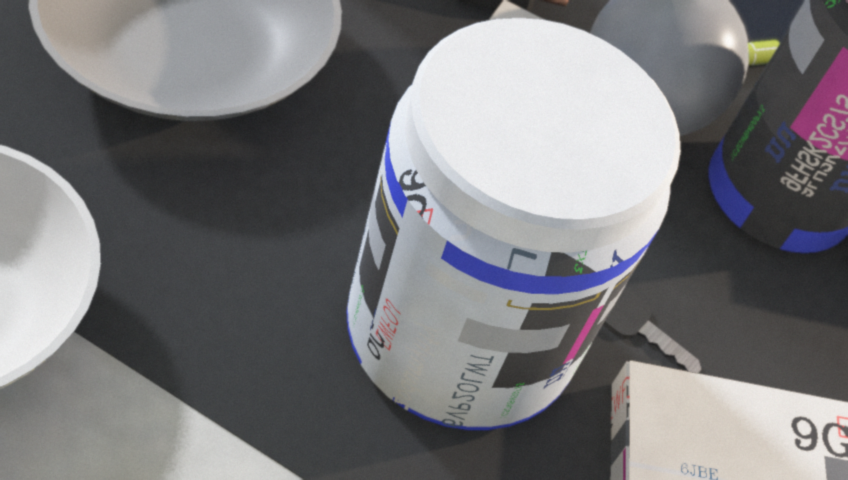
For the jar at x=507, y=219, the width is 8.3 centimeters.
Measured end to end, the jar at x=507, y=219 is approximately 14.0 centimeters.
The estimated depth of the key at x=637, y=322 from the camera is 44.8 centimeters.
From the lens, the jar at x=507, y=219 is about 31.6 centimeters away.
